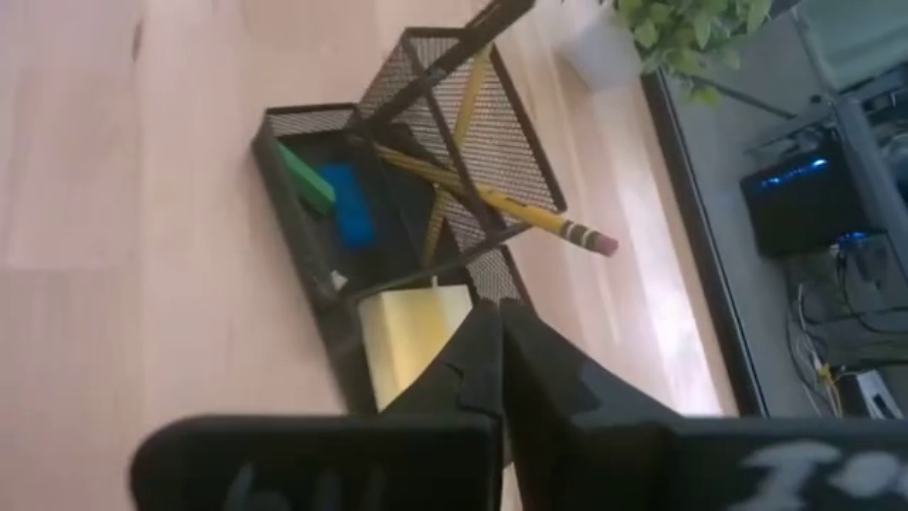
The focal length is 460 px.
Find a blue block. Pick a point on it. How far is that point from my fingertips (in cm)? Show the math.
Where the fingertips would meet: pixel (495, 332), depth ≈ 10.9 cm
Blue block: pixel (351, 206), depth ≈ 26.5 cm
Ahead = object depth - fingertip depth = 26.5 - 10.9 = 15.6 cm
Right of the fingertips ≈ -6.8 cm
Down from the fingertips ≈ -4.6 cm
Distance = √(ahead² + right² + down²) = √(15.6² + (-6.8)² + (-4.6)²) = 17.6 cm
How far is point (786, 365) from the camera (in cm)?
245.9
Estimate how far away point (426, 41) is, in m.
0.215
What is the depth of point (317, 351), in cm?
23.8
